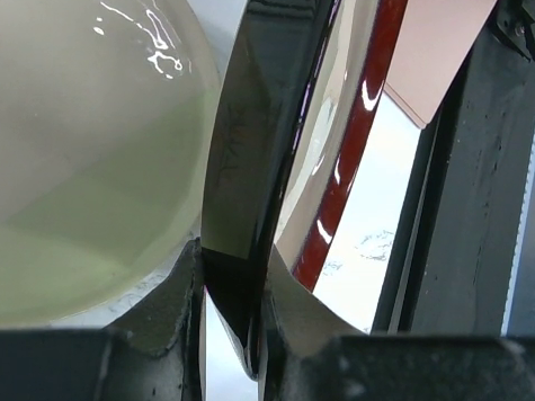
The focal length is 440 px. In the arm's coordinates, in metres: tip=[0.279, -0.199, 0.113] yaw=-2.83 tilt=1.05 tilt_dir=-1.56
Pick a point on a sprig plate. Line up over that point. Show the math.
Sprig plate: pixel (19, 127)
Going straight down, the gripper lands at: (152, 248)
Offset right in the image: about -0.067 m
Offset up in the image: about 0.057 m
Image right, in the arm's axes = (cos(yaw), sin(yaw)) = (cos(-2.83), sin(-2.83)) = (-0.952, -0.307)
Image up, in the arm's axes = (-sin(yaw), cos(yaw)) = (0.307, -0.952)
Move = offset right * image right + offset up * image up = -0.067 * (-0.952, -0.307) + 0.057 * (0.307, -0.952) = (0.081, -0.034) m
Goal = tip + move = (0.279, -0.199) + (0.081, -0.034) = (0.360, -0.233) m
Distance to move = sqrt(0.081^2 + (-0.034)^2) = 0.088 m
Lined up before the move (within 0.02 m)? 0.088 >= 0.02, so no
